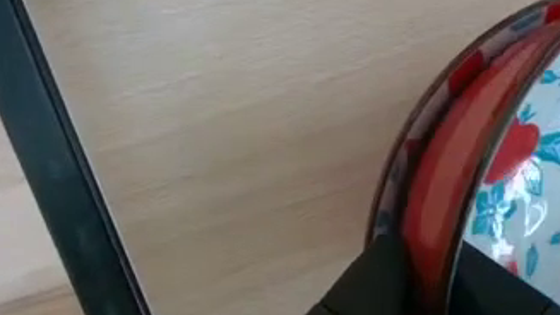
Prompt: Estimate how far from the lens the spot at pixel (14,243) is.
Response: The camera is 11.9 in from the spot at pixel (14,243).

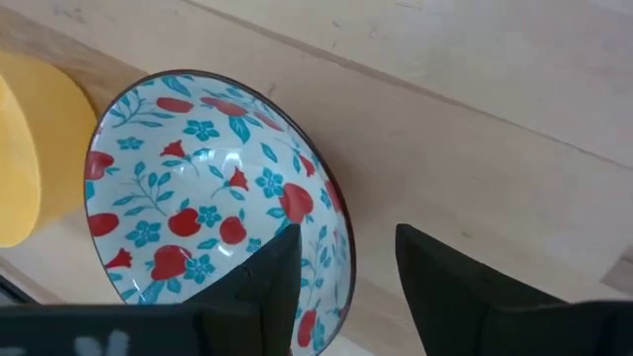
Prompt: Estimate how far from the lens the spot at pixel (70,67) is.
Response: The camera is 7.8 in from the spot at pixel (70,67).

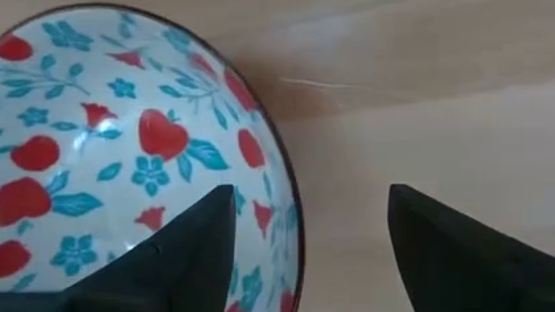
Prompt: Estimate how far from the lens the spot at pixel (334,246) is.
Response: The camera is 6.3 in from the spot at pixel (334,246).

